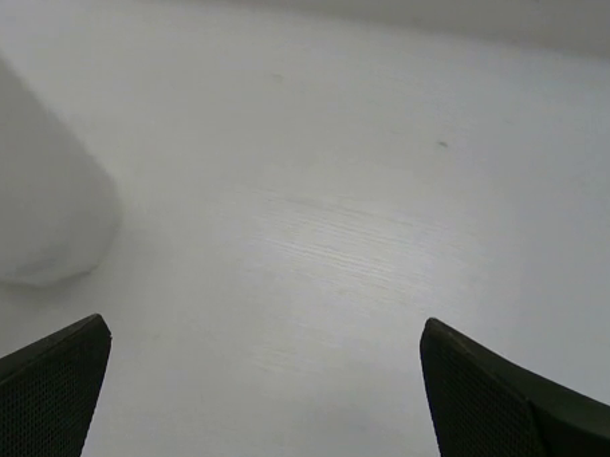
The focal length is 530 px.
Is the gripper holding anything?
No, there is nothing between its fingers.

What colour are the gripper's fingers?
Black

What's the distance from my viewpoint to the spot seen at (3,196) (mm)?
roughly 380 millimeters

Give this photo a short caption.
Open gripper over a pale surface, with a whitish object at left

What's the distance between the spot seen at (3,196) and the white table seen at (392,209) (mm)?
roughly 371 millimeters

